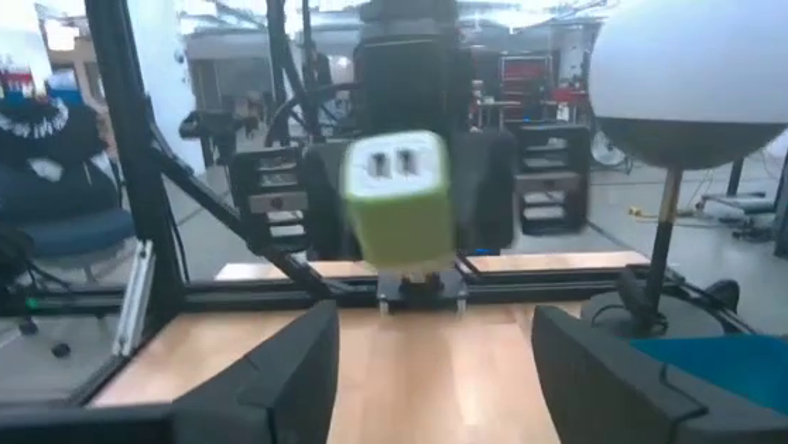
Question: L/R offset to the green charger near (396, 167) from the tips? Tell me briefly.
Answer: 1.5 cm to the left, more or less.

Question: find the forward offset of the green charger near (396, 167) from the fingertips along the gripper's pointing direction
Tell me briefly.
Answer: 5.1 cm from the fingertips.

